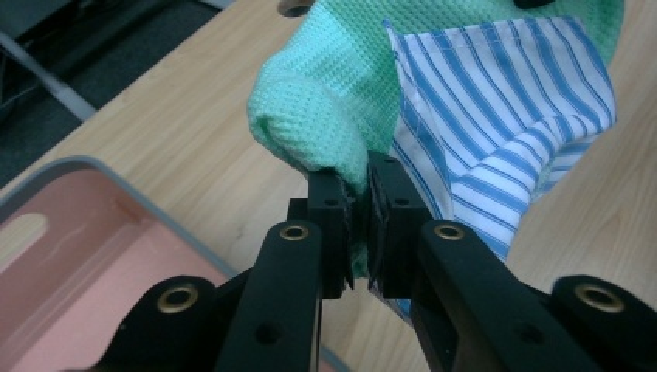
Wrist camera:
I'm trying to tell which is farther from the camera, point column 140, row 42 or point column 247, row 182.
Probably point column 140, row 42.
What distance separates point column 516, row 126 from the camera? Measure in cm.
Roughly 12.4cm.
Need the closer of point column 85, row 95 and point column 316, row 98 to the camera.
Point column 316, row 98 is closest.
Let me know the depth of point column 536, row 222. Measure in cm.
The depth is 25.9cm.
Along the viewing direction, how far away is point column 36, row 323? Measure in cm.
Point column 36, row 323 sits about 26.3cm away.
I need the actual distance from point column 36, row 323 to point column 247, row 182, not the on-screen one. Measure in cm.
Looks like 19.7cm.
